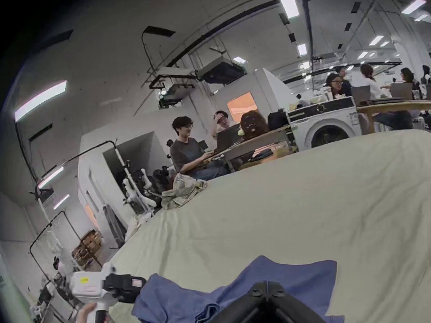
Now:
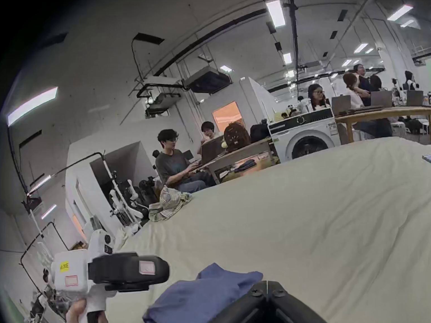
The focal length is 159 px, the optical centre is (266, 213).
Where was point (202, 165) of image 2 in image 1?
[217, 153]
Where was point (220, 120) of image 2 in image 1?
[234, 111]
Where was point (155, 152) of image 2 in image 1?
[169, 142]
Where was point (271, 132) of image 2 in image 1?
[290, 120]
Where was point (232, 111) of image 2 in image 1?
[246, 102]
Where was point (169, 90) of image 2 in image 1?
[182, 81]
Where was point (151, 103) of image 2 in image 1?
[164, 94]
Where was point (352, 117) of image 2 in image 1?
[373, 108]
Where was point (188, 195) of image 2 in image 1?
[203, 182]
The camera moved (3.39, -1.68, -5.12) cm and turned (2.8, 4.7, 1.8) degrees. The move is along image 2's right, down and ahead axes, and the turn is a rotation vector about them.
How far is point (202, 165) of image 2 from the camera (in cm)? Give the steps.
Same point in image 1: (217, 153)
Lens distortion: too large to triangulate
Depth ~ 159.9 cm
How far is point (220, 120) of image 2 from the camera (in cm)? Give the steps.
Same point in image 1: (234, 111)
Lens distortion: too large to triangulate
Depth ~ 553.6 cm
